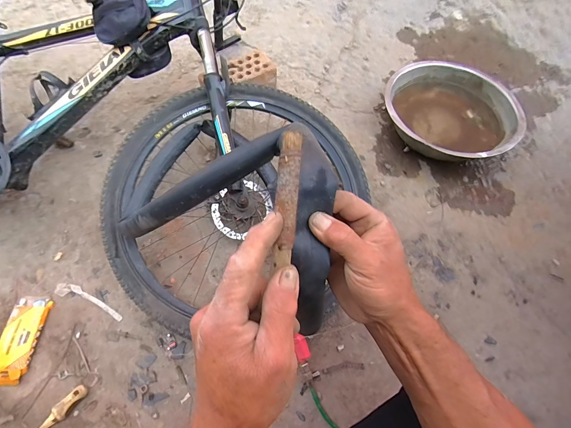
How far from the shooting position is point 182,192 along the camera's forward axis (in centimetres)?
41.0

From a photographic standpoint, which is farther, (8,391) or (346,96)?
(346,96)

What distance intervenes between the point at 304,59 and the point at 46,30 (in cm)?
79.5

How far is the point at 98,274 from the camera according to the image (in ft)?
2.393

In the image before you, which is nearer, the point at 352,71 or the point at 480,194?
the point at 480,194

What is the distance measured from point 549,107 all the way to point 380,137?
0.585 metres

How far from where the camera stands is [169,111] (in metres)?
0.723

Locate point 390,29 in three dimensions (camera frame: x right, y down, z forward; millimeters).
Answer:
(411, -727, 1203)

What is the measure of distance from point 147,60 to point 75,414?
860 mm

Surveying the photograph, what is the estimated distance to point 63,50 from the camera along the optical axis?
1.099m

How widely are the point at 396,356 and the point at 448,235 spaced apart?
63.4cm

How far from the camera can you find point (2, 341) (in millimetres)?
625

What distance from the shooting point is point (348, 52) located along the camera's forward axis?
1143 mm

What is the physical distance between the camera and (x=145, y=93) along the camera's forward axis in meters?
1.031

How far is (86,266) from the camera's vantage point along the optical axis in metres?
0.738

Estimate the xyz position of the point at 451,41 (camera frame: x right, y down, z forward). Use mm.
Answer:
(622, -645, 1152)

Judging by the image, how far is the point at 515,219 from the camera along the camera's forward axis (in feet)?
2.730

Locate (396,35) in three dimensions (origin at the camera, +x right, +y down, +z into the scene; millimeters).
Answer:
(430, -690, 1185)

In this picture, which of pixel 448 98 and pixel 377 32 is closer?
pixel 448 98

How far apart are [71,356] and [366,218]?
0.748 meters

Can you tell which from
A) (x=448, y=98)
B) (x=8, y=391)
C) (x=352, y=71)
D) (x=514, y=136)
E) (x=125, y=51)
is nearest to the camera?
(x=8, y=391)

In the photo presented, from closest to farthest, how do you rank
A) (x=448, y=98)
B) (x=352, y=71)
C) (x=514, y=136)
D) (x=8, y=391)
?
(x=8, y=391) → (x=514, y=136) → (x=448, y=98) → (x=352, y=71)

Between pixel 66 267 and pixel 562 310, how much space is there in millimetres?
1251
